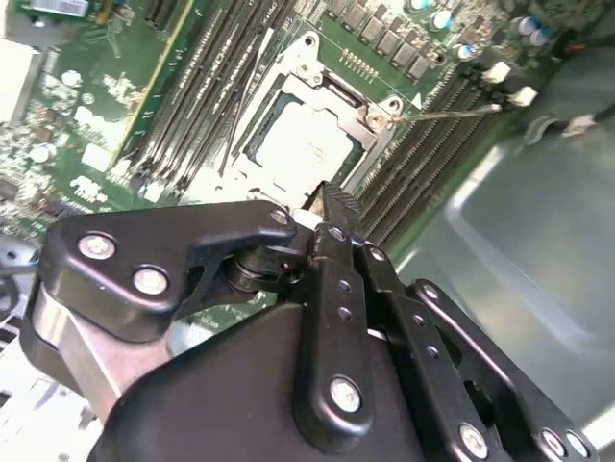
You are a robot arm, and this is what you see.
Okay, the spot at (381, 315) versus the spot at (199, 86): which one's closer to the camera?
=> The closer one is the spot at (381, 315).
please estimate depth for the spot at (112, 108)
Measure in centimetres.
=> 20.5 cm, roughly.
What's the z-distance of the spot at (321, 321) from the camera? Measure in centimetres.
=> 7.9 cm or so.
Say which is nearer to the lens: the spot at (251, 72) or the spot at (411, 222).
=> The spot at (251, 72) is the nearer one.
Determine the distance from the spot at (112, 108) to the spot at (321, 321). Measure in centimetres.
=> roughly 18.6 cm
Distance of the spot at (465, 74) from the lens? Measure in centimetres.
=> That's 19.7 cm.
